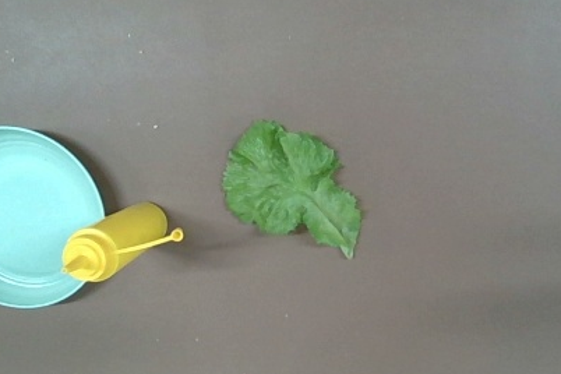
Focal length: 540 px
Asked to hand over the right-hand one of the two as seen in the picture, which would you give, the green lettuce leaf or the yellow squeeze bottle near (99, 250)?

The green lettuce leaf.

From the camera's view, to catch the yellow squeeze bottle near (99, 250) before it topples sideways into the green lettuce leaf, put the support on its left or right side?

Right.

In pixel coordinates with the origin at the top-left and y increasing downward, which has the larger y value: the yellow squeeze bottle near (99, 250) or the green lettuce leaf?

The yellow squeeze bottle.

